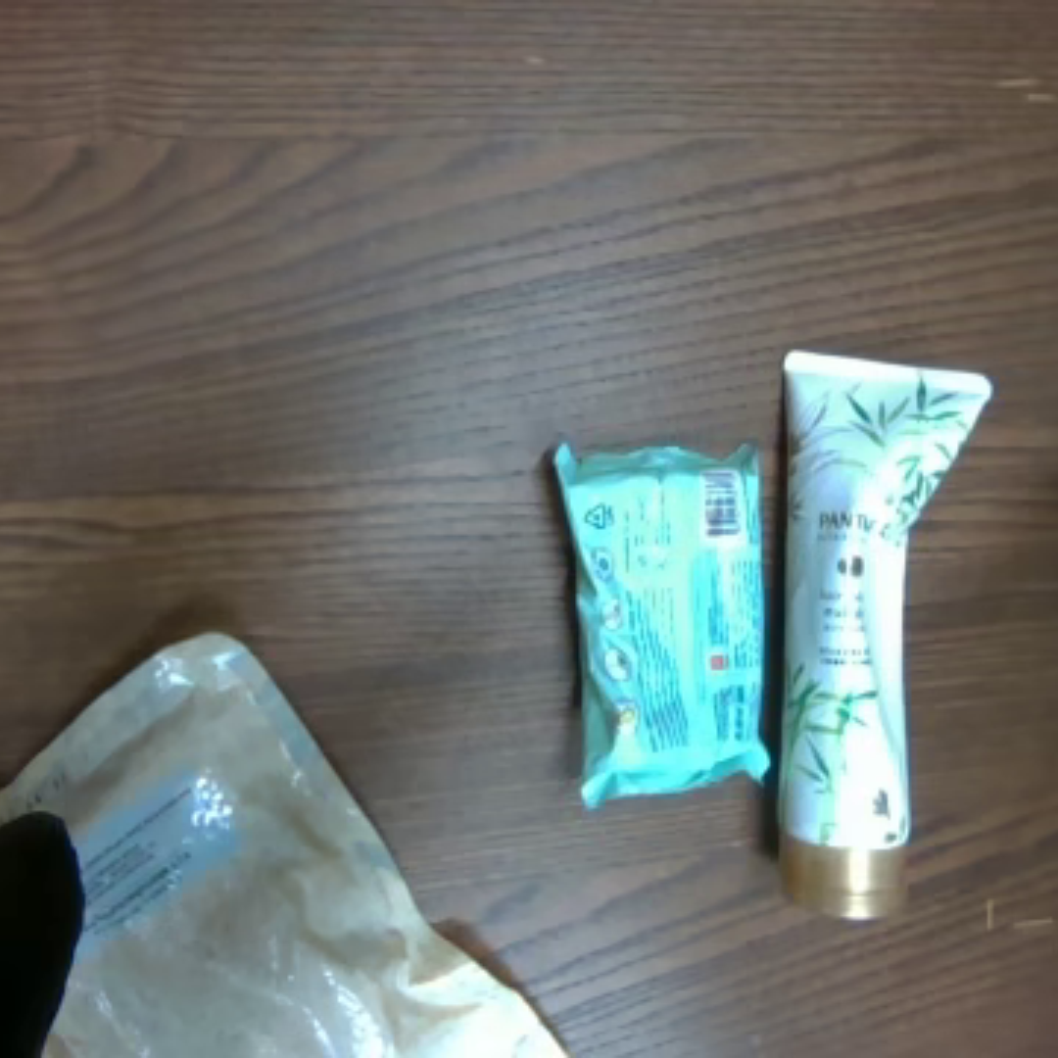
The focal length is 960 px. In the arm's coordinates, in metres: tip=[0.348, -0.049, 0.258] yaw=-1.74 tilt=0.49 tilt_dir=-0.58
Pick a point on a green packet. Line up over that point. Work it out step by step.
Green packet: at (659, 501)
Going straight down, the gripper lands at: (409, 612)
Error right in the image ~ 0.087 m
Error up in the image ~ 0.042 m
Image right, in the arm's axes = (cos(yaw), sin(yaw)) = (cos(-1.74), sin(-1.74)) = (-0.168, -0.986)
Image up, in the arm's axes = (-sin(yaw), cos(yaw)) = (0.986, -0.168)
Move = error right * image right + error up * image up = 0.087 * (-0.168, -0.986) + 0.042 * (0.986, -0.168) = (0.027, -0.093) m
Target = tip + move = (0.348, -0.049) + (0.027, -0.093) = (0.375, -0.142) m
Distance to move = sqrt(0.027**2 + (-0.093)**2) = 0.097 m
Lined up before moving (within 0.02 m)? 0.097 >= 0.02, so no
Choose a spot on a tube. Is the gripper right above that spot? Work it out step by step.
Tube: at (883, 415)
Going straight down, the gripper lands at: (409, 612)
Error right in the image ~ 0.174 m
Error up in the image ~ 0.076 m
Image right, in the arm's axes = (cos(yaw), sin(yaw)) = (cos(-1.74), sin(-1.74)) = (-0.168, -0.986)
Image up, in the arm's axes = (-sin(yaw), cos(yaw)) = (0.986, -0.168)
Move = error right * image right + error up * image up = 0.174 * (-0.168, -0.986) + 0.076 * (0.986, -0.168) = (0.046, -0.184) m
Target = tip + move = (0.348, -0.049) + (0.046, -0.184) = (0.394, -0.233) m
Distance to move = sqrt(0.046**2 + (-0.184)**2) = 0.190 m
Lined up (within 0.02 m)? 0.190 >= 0.02, so no
